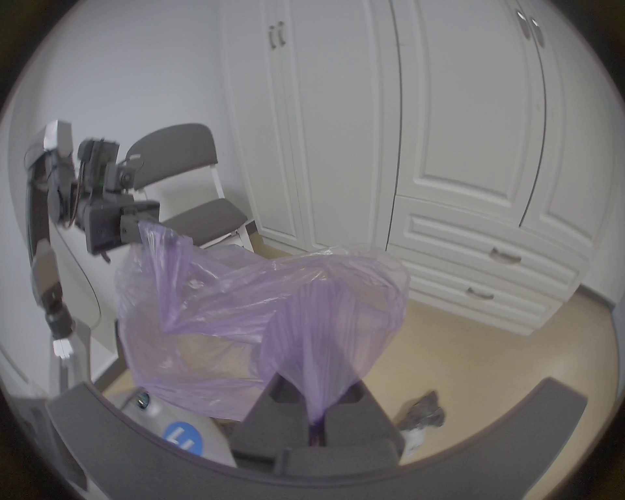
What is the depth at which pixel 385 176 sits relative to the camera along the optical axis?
471mm

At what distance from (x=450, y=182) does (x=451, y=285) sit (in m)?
0.38

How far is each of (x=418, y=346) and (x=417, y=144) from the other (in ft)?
2.17

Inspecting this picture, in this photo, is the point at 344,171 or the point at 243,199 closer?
the point at 344,171

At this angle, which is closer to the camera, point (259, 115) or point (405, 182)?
point (405, 182)

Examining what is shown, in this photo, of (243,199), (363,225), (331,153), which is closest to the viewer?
(331,153)

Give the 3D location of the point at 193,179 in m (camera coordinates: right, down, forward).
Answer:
(-0.688, -0.408, 0.807)

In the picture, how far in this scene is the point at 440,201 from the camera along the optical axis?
40.6cm

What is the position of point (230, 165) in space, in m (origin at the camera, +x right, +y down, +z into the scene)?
(-0.531, -0.553, 0.969)

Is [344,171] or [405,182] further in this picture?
[344,171]

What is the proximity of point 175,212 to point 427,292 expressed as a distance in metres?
1.34

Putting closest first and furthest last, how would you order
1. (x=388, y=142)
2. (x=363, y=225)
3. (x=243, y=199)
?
(x=388, y=142), (x=363, y=225), (x=243, y=199)

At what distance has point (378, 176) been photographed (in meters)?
0.48

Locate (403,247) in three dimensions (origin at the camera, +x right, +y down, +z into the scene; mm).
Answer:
(326, -12, 562)

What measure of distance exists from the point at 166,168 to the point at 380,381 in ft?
3.62

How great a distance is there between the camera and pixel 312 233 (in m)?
0.80

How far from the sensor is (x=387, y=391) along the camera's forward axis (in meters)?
0.40

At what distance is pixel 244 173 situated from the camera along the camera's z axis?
84.3cm

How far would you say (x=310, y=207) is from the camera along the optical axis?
71.6cm

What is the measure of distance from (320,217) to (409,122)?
476mm

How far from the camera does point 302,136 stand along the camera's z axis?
1.782 ft

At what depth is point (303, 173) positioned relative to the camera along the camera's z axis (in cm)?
63.5

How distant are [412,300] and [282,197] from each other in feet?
2.51
